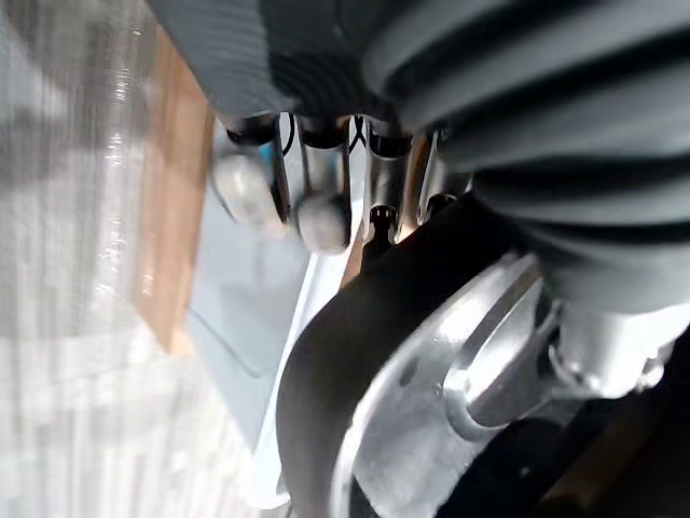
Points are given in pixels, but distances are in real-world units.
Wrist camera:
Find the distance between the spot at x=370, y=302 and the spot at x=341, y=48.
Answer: 5.7 centimetres
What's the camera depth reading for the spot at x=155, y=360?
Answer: 73.4 centimetres
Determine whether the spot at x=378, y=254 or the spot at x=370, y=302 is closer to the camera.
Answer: the spot at x=370, y=302
